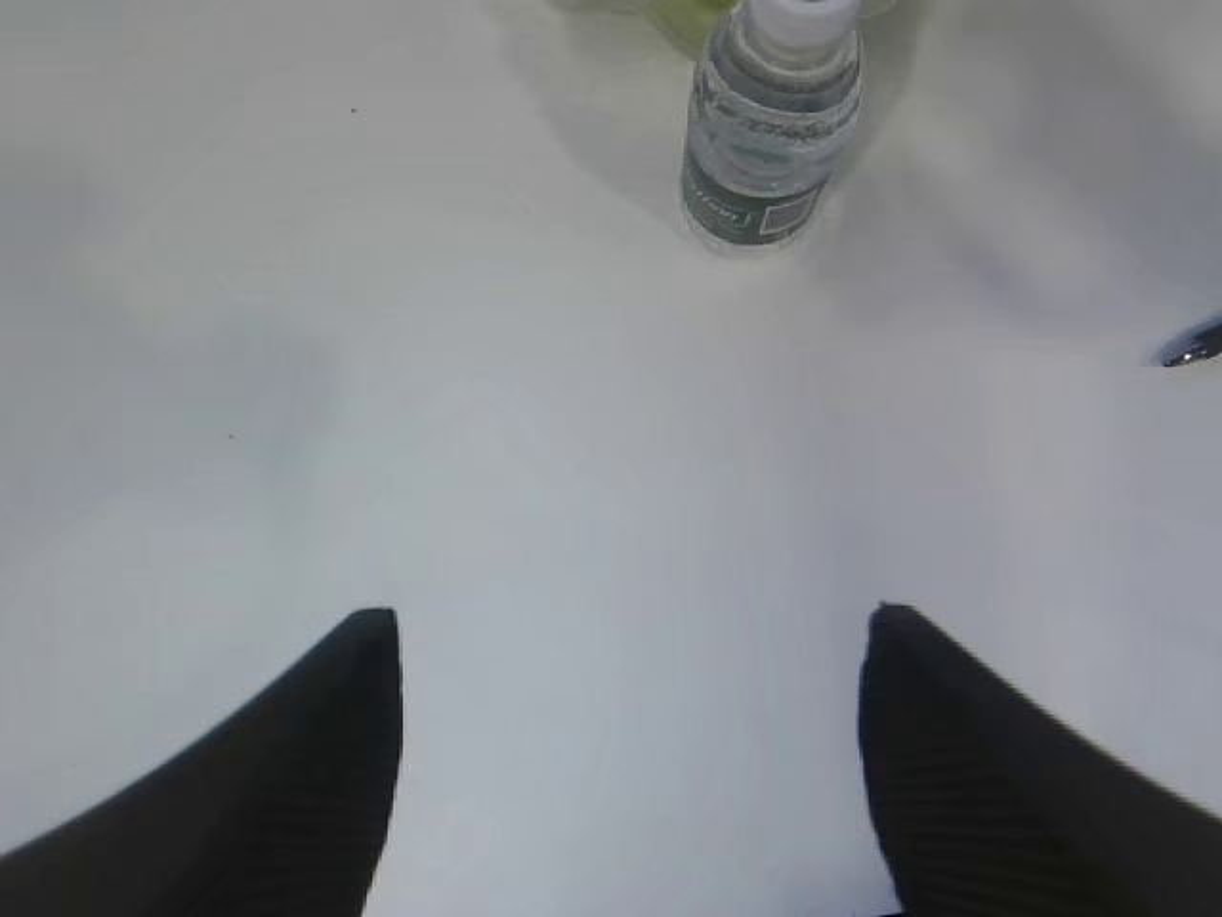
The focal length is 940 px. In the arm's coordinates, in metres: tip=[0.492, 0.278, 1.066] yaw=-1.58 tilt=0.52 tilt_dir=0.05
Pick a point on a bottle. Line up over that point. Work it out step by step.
Bottle: pixel (774, 106)
Going straight down, the gripper lands at: (643, 603)
Gap right in the image: about 0.042 m
Gap up in the image: about 0.161 m
Image right, in the arm's axes = (cos(yaw), sin(yaw)) = (cos(-1.58), sin(-1.58)) = (-0.009, -1.000)
Image up, in the arm's axes = (-sin(yaw), cos(yaw)) = (1.000, -0.009)
Move = gap right * image right + gap up * image up = 0.042 * (-0.009, -1.000) + 0.161 * (1.000, -0.009) = (0.161, -0.043) m
New position = tip + move = (0.492, 0.278) + (0.161, -0.043) = (0.653, 0.235) m
Distance to move = sqrt(0.161^2 + (-0.043)^2) = 0.167 m
Lined up before moving (within 0.02 m)? 0.167 >= 0.02, so no
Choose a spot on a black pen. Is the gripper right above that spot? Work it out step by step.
Black pen: pixel (1186, 352)
Going straight down, the gripper lands at: (643, 603)
Gap right in the image: about 0.234 m
Gap up in the image: about 0.111 m
Image right, in the arm's axes = (cos(yaw), sin(yaw)) = (cos(-1.58), sin(-1.58)) = (-0.009, -1.000)
Image up, in the arm's axes = (-sin(yaw), cos(yaw)) = (1.000, -0.009)
Move = gap right * image right + gap up * image up = 0.234 * (-0.009, -1.000) + 0.111 * (1.000, -0.009) = (0.109, -0.235) m
New position = tip + move = (0.492, 0.278) + (0.109, -0.235) = (0.601, 0.043) m
Distance to move = sqrt(0.109^2 + (-0.235)^2) = 0.259 m
Lined up (within 0.02 m)? 0.259 >= 0.02, so no
